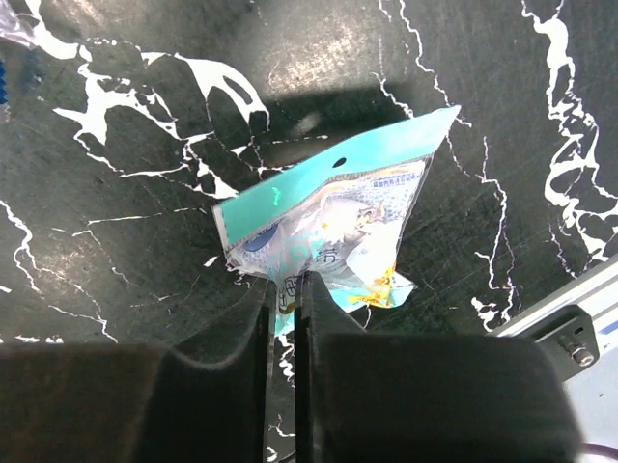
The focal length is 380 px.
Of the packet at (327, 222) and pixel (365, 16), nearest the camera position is pixel (365, 16).
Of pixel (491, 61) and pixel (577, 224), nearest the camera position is pixel (491, 61).
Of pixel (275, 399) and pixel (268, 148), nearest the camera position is pixel (268, 148).
